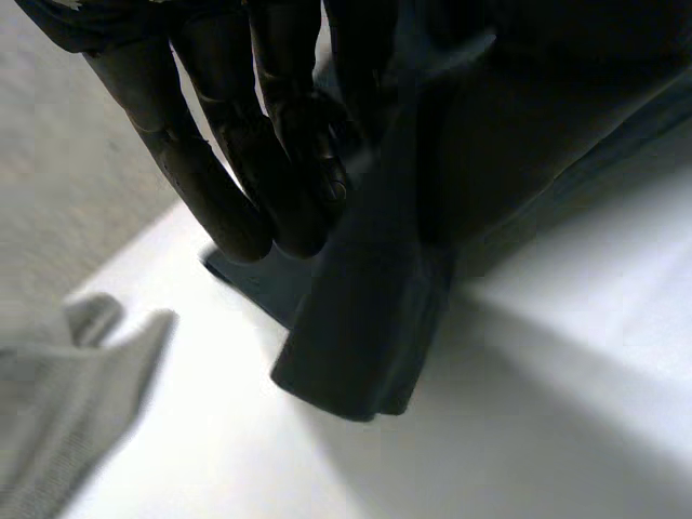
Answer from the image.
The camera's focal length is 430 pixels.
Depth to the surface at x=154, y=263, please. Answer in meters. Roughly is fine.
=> Somewhere near 0.41 meters.
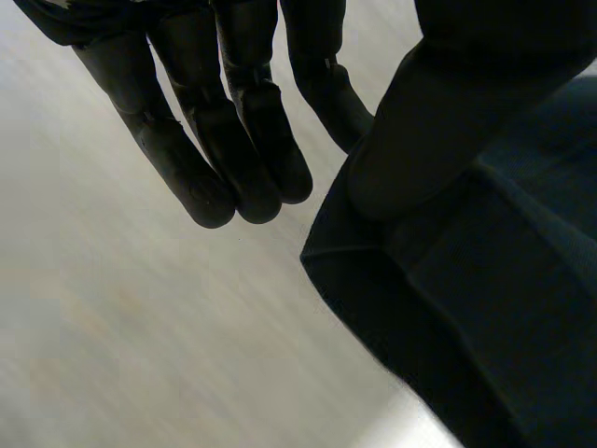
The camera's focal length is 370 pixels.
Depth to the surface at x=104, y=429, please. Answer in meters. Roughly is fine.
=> Somewhere near 0.51 meters.
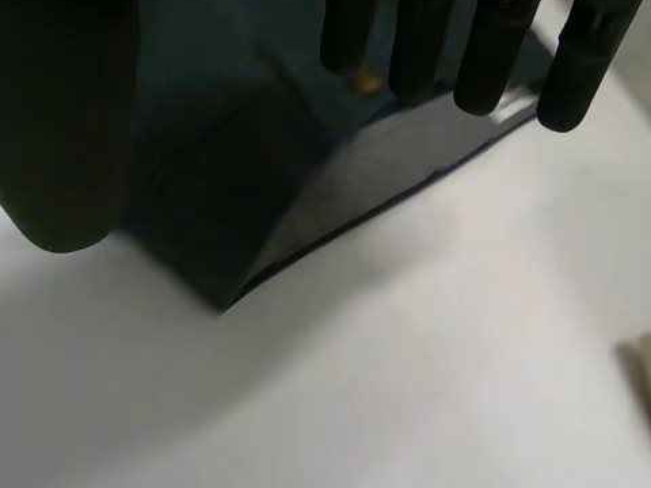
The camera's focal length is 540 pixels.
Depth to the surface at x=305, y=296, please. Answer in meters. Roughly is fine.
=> Somewhere near 0.21 meters.
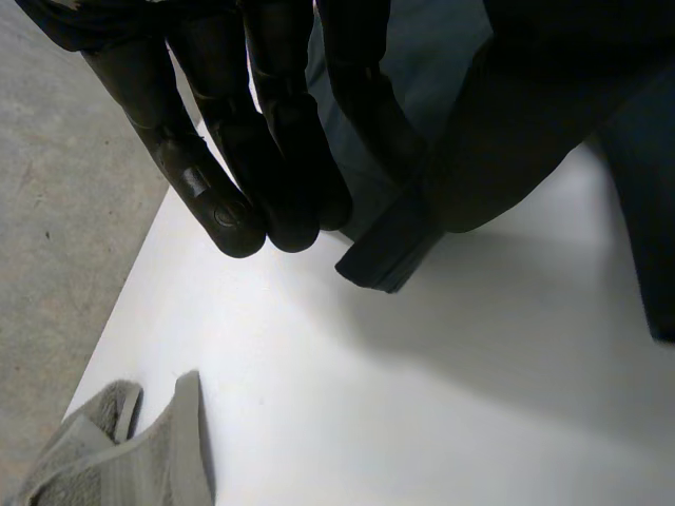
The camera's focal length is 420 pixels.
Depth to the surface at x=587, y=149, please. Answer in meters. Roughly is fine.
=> Somewhere near 0.16 meters.
